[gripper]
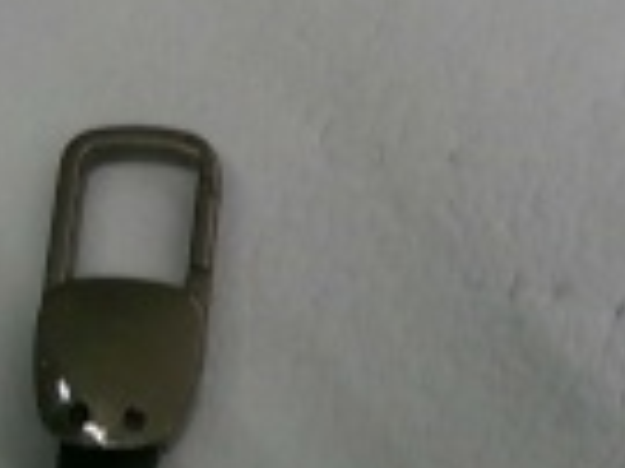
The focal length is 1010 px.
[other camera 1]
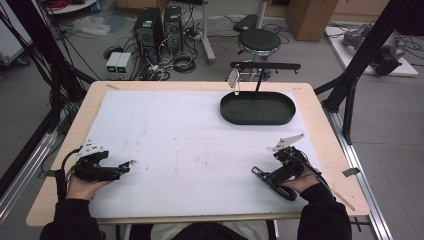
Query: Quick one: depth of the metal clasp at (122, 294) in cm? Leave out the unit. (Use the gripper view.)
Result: 12.1
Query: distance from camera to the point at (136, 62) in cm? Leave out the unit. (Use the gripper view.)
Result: 14.1
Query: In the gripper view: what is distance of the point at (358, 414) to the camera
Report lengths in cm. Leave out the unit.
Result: 12.8
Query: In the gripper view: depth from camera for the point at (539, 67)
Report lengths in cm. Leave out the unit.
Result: 14.4
